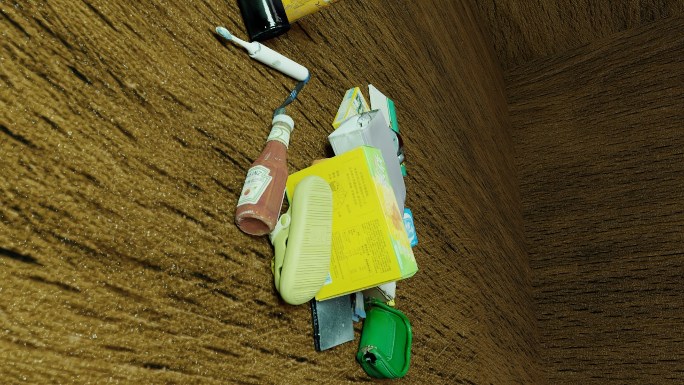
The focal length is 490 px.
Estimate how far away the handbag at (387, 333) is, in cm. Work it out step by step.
Endpoints: (377, 298), (377, 377)
Actual size: about 14.7 cm
Apparent size = 377 - 298 = 79 px
Depth = focal length * actual size / apparent size = 490 * 14.7 / 79 = 91.2 cm
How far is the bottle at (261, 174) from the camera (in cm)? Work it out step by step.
Endpoints: (281, 114), (252, 234)
Actual size: about 18.5 cm
Apparent size = sqrt((281 - 252)^2 + (234 - 114)^2) = 123 px
Depth = focal length * actual size / apparent size = 490 * 18.5 / 123 = 73.7 cm
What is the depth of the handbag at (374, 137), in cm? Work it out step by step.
Endpoints: (328, 136), (404, 204)
Actual size: about 20.0 cm
Apparent size = sqrt((404 - 328)^2 + (204 - 136)^2) = 102 px
Depth = focal length * actual size / apparent size = 490 * 20.0 / 102 = 96.1 cm
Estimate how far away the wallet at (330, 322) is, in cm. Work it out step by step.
Endpoints: (330, 298), (334, 346)
Actual size: about 8.1 cm
Apparent size = sqrt((334 - 330)^2 + (346 - 298)^2) = 48 px
Depth = focal length * actual size / apparent size = 490 * 8.1 / 48 = 82.7 cm
